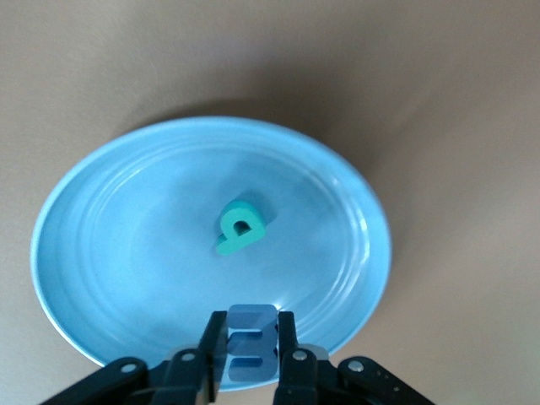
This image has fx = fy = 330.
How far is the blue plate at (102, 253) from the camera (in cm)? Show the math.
True size ~ 18.3 cm
Edges: (30, 253), (387, 226)
Size in the image = sqrt((387 - 30)**2 + (253 - 226)**2) = 358 px
Depth = focal length * true size / size in the image = 330 * 18.3 / 358 = 16.9 cm
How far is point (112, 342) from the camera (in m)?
0.206
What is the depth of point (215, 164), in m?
0.168
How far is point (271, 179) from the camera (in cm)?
17.5
